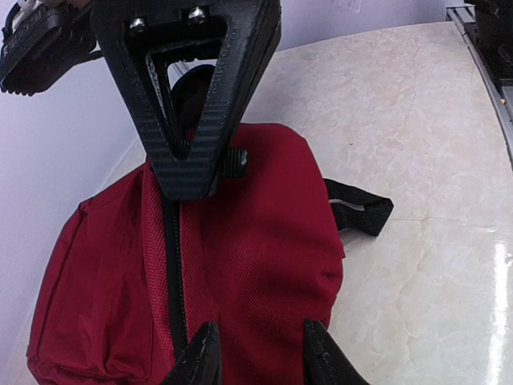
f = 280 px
Measuring x from the photo's centre, increasing to the left, is the bag seen at (x=116, y=322)'s horizontal error negative or positive?
Answer: positive
Which vertical line of a 3x3 composition grid lies farther from the bag seen at (x=116, y=322): right or left?
Answer: right
